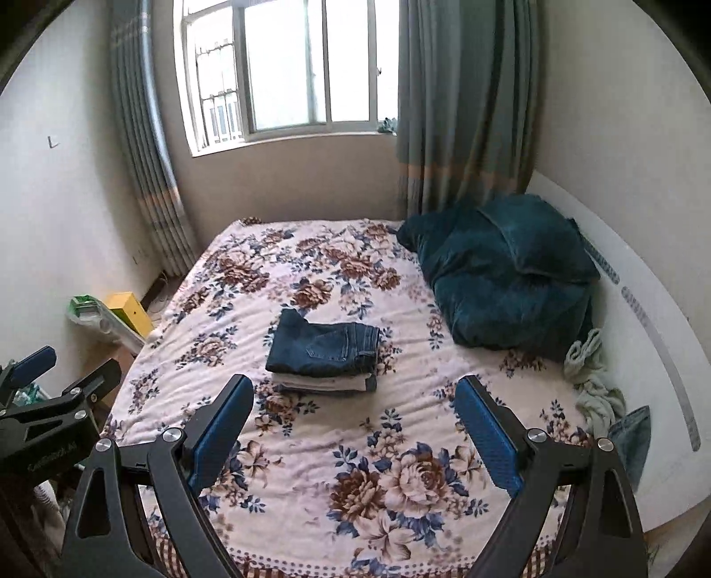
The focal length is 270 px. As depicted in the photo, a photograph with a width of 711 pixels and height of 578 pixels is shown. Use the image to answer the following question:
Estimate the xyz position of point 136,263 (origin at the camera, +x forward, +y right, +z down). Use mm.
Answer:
(1581, -1653, -307)

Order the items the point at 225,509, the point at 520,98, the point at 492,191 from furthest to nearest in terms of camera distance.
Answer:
the point at 492,191 → the point at 520,98 → the point at 225,509

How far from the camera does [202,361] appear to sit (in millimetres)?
829

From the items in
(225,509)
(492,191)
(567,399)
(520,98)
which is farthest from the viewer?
(492,191)

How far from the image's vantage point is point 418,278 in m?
1.125

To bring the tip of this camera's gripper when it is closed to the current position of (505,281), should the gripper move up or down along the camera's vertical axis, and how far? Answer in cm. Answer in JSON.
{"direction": "up", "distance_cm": 11.2}

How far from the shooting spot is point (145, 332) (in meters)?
1.428

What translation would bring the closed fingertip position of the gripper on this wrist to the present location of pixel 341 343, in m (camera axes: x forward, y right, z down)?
(0.603, -0.032, 0.070)

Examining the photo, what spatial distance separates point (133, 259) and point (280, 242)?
1293mm

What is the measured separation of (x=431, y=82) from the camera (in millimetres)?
1003

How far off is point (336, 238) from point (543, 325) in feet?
3.350

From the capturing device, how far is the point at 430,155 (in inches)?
50.88

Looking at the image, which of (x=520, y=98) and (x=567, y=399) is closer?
(x=567, y=399)

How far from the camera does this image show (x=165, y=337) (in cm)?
91.8

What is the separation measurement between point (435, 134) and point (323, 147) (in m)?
0.639

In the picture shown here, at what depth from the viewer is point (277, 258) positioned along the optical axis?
1.252 metres

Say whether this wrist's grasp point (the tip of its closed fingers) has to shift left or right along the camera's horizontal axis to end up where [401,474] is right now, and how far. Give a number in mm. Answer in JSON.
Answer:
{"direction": "right", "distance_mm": 121}

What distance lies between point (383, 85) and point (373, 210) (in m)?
0.816

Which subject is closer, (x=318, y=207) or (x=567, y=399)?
(x=567, y=399)

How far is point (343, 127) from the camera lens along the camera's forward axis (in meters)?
1.400

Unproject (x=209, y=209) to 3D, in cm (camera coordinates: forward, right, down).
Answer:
(166.6, -102.4, -67.2)

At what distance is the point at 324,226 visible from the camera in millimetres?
1443

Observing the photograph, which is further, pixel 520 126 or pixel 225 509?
pixel 520 126

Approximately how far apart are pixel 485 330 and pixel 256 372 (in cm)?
74.1

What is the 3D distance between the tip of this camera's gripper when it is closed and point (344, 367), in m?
0.566

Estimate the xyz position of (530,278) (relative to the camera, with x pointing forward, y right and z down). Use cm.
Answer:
(78.1, 60.0, -8.5)

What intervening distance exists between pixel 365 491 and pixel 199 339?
2.546 ft
